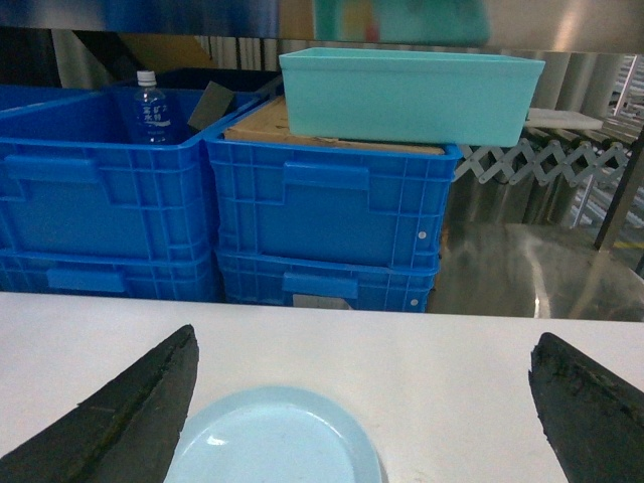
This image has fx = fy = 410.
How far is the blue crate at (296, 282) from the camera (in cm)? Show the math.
Physical span ≈ 29.4 cm
Edges: (222, 276), (428, 293)
Span in the image = √((428 − 222)² + (293 − 276)²) = 207 px
Distance from the camera = focal length × physical span ÷ span in the image = 410 × 29.4 ÷ 207 = 58.2 cm
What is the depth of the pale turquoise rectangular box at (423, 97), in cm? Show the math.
Physical span ≈ 30.5 cm
Edges: (285, 91), (529, 102)
Span in the image = √((529 − 285)² + (102 − 91)²) = 244 px
Distance from the camera = focal length × physical span ÷ span in the image = 410 × 30.5 ÷ 244 = 51.2 cm
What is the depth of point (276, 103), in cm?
74.4
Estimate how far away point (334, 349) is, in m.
0.48
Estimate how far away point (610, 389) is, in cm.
7.8
